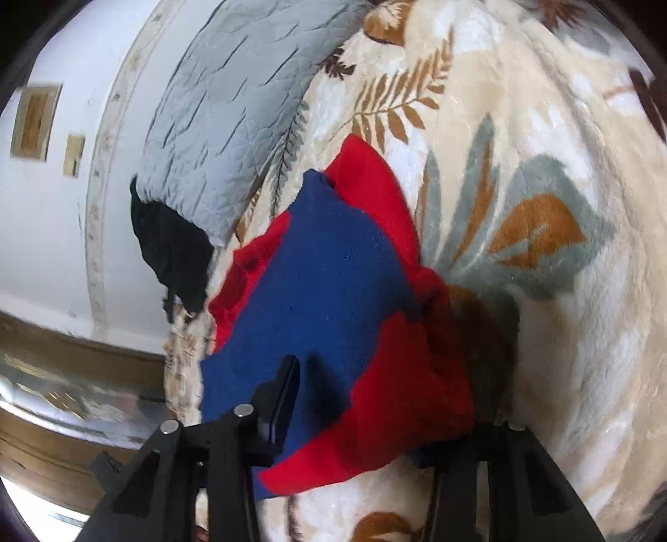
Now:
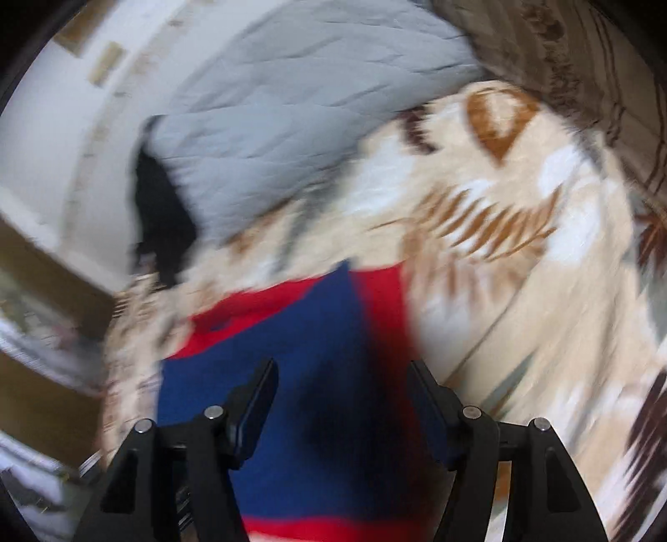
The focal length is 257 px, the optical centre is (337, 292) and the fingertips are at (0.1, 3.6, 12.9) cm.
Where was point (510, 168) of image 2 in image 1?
[410, 39]
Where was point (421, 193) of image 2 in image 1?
[356, 96]
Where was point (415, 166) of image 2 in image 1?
[346, 85]
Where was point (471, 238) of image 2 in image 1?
[401, 94]
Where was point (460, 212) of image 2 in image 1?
[386, 88]
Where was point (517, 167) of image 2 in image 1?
[415, 35]
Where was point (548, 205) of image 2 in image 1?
[449, 39]
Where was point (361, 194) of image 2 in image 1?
[315, 126]
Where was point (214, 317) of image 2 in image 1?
[230, 290]
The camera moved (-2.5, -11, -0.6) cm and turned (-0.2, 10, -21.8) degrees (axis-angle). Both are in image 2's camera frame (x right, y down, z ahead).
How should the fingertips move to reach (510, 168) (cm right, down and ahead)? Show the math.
Same point in image 1: (410, 39)
Lens distortion: too large to triangulate
Depth: about 19.5 cm
Right of the camera: about 17.6 cm
Down from the camera: about -12.6 cm
Offset = (right, down, depth) - fingertips = (17.6, -12.6, 19.5) - (0.1, 3.6, 12.9) = (17.5, -16.2, 6.6) cm
Would closing now pinch that exact spot? no
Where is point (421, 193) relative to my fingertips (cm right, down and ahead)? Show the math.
Same point in image 1: (356, 96)
Lens distortion: too large to triangulate
Depth: about 25.3 cm
Right of the camera: about 9.1 cm
Down from the camera: about -10.7 cm
Offset = (right, down, depth) - fingertips = (9.1, -10.7, 25.3) - (0.1, 3.6, 12.9) = (9.0, -14.3, 12.4) cm
Would closing now pinch that exact spot? no
